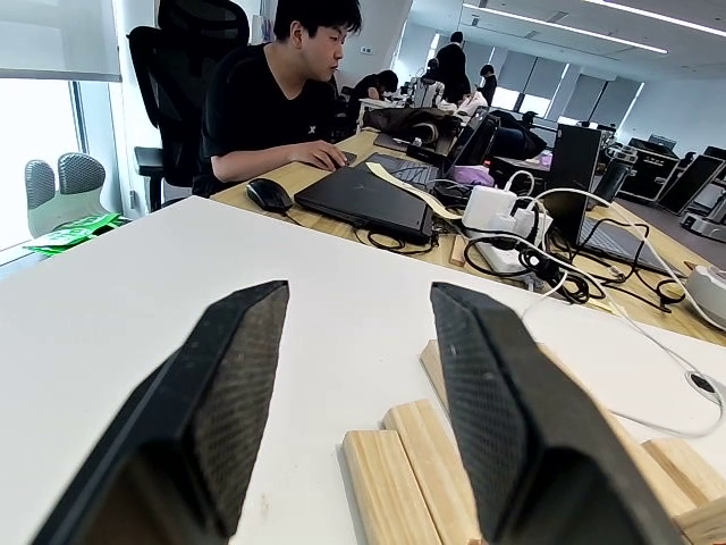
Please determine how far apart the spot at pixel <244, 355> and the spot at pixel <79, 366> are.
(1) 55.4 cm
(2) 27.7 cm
2
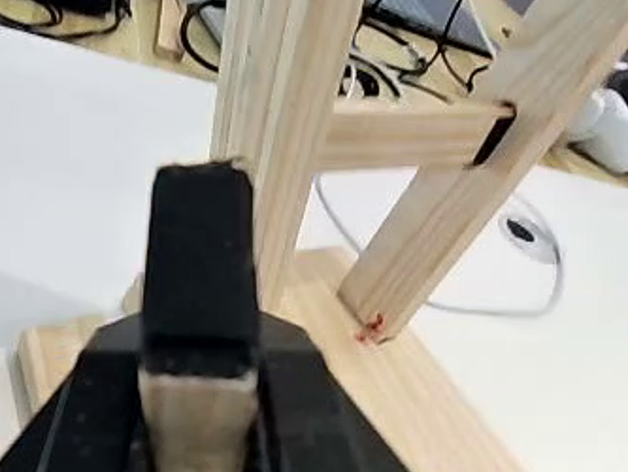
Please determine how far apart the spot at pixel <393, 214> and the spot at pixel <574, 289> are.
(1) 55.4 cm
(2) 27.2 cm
2
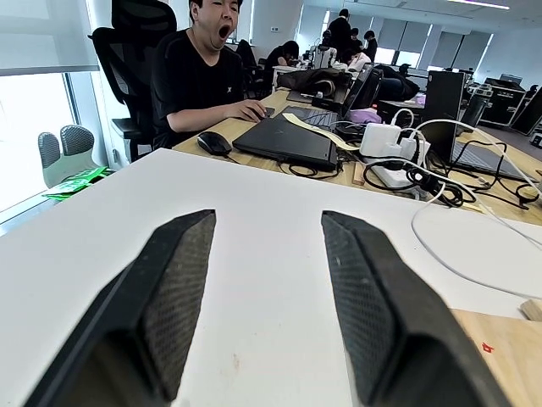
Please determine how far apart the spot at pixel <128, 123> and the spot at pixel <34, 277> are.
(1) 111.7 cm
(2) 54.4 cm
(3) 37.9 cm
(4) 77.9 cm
1
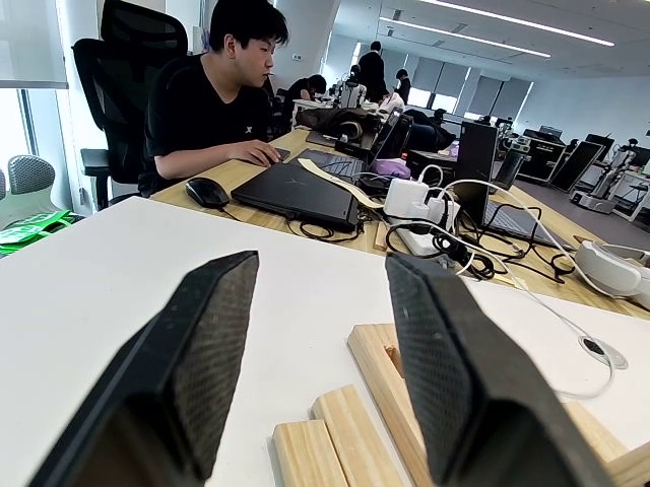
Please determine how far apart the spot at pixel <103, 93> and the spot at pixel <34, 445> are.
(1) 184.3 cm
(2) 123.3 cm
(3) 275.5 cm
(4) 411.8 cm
2
